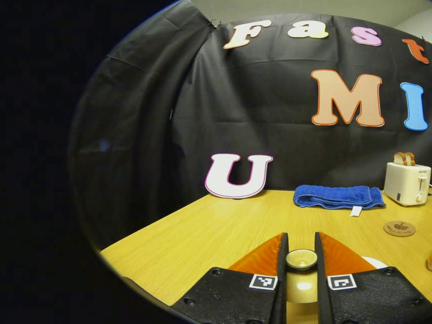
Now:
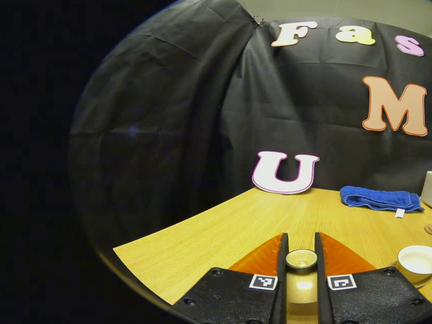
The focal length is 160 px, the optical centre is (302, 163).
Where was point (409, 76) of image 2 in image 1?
[363, 66]
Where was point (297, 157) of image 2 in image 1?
[250, 158]
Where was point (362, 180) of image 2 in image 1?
[317, 178]
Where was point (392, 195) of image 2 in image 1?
[349, 191]
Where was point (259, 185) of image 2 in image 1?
[212, 191]
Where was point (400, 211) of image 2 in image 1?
[356, 209]
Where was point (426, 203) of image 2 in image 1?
[390, 197]
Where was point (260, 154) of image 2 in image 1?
[213, 157]
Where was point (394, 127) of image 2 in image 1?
[347, 119]
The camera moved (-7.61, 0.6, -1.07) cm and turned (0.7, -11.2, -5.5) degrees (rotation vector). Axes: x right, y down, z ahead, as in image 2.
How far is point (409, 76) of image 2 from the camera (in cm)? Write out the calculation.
In image 1: (363, 66)
Lens distortion: too large to triangulate
Depth by eye ≈ 57.8 cm
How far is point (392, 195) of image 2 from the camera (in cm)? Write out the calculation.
In image 1: (349, 191)
Lens distortion: too large to triangulate
Depth by eye ≈ 56.5 cm
